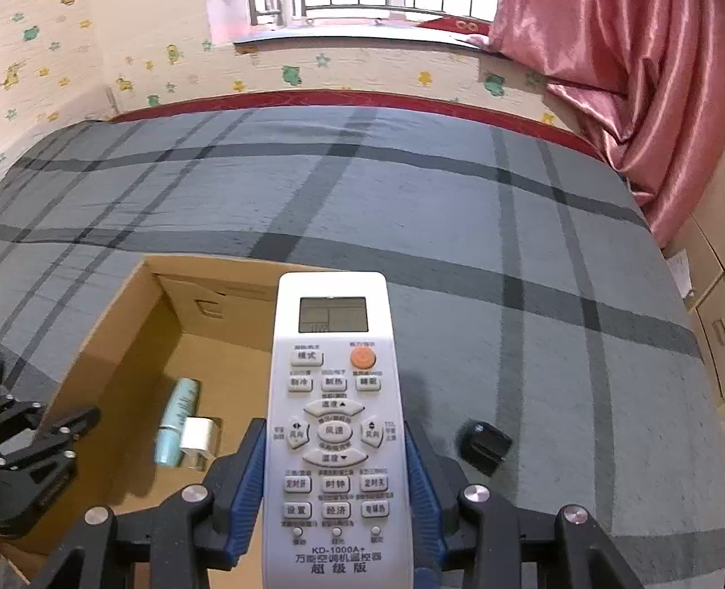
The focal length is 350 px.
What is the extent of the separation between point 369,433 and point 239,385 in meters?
0.242

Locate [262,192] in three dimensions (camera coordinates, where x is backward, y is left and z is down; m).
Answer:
(-0.539, 0.161, -0.172)

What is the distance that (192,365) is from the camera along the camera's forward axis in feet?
1.056

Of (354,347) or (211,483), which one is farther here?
(354,347)

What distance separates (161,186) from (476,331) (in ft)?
2.053

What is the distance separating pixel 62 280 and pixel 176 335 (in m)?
0.318

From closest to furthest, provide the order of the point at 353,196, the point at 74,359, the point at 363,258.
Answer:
the point at 74,359 → the point at 363,258 → the point at 353,196

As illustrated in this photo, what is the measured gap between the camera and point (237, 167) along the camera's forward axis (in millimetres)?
605

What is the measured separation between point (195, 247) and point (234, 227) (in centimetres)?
6.5

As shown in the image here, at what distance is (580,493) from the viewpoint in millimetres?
230

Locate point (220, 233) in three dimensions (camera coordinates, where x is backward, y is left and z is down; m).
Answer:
(-0.470, 0.204, -0.093)

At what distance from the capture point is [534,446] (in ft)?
0.877

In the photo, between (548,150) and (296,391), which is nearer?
(296,391)

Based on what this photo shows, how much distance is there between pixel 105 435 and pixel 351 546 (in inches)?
10.69

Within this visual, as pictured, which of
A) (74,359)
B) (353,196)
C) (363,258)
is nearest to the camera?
(74,359)

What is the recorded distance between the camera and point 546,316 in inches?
14.71

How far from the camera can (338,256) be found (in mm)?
431

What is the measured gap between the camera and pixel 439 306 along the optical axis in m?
0.379

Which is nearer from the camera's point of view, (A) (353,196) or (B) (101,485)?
(B) (101,485)

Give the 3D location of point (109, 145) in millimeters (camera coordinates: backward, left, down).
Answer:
(-780, 753, -493)

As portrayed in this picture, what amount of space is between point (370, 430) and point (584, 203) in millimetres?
664

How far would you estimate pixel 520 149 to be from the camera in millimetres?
666

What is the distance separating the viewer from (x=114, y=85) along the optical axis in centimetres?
111.3
